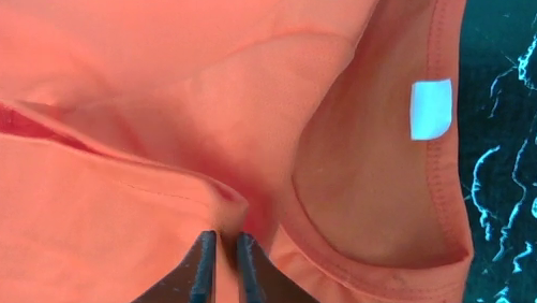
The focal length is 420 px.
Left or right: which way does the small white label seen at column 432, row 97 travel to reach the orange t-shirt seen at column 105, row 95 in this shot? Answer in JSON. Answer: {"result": "left"}
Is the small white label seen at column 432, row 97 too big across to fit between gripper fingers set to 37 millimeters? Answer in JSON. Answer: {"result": false}
